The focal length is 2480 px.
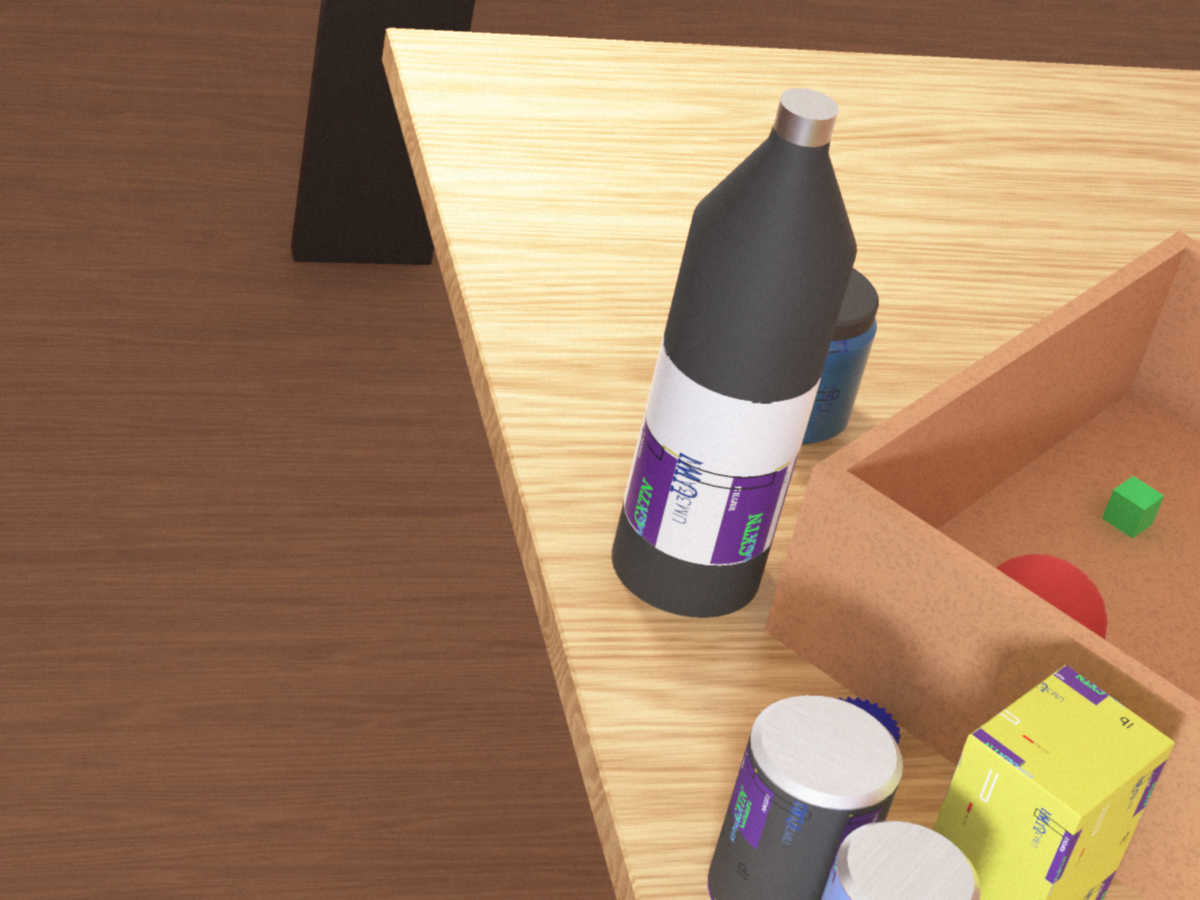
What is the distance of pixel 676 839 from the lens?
126.1 centimetres

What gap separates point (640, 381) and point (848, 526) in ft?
0.901

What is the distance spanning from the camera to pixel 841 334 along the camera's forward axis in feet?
4.883

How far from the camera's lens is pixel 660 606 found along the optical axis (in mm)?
1396

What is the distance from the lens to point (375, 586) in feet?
9.158

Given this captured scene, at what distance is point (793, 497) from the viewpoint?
4.918 feet

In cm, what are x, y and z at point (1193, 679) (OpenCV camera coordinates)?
(34.2, 13.2, 142.8)

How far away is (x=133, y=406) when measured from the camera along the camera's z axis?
9.724ft

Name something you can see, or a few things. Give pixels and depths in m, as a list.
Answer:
- block [1132,507]: 1.514 m
- bottle [738,370]: 1.291 m

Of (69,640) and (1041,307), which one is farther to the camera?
(69,640)

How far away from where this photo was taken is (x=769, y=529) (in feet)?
4.524

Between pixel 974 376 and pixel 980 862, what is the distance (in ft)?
1.094

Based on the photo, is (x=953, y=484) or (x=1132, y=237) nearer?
(x=953, y=484)

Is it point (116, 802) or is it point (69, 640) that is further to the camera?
point (69, 640)

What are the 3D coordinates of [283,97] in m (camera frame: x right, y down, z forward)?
(-0.457, -0.509, 3.573)

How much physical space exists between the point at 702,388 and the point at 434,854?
1287mm

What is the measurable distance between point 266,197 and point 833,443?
76.42 inches

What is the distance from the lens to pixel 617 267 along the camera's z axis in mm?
1660
